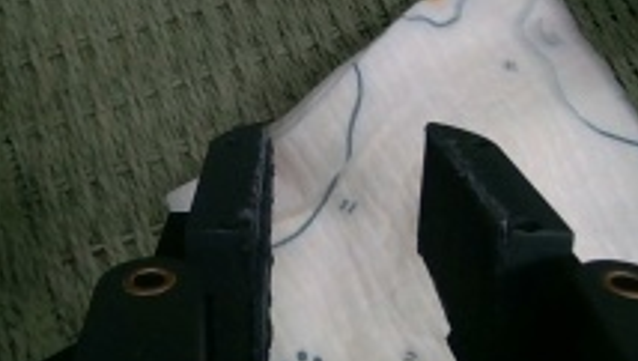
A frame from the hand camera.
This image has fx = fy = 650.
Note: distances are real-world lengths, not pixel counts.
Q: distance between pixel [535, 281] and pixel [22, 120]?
19.7 cm.

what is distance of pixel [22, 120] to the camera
22.1 cm.

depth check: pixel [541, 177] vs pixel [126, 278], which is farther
Pixel [541, 177].

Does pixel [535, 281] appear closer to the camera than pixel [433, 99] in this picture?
Yes.

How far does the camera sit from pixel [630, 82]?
24.9 cm.

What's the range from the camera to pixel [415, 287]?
20.0 cm.

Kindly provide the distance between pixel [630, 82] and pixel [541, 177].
7.5 cm.

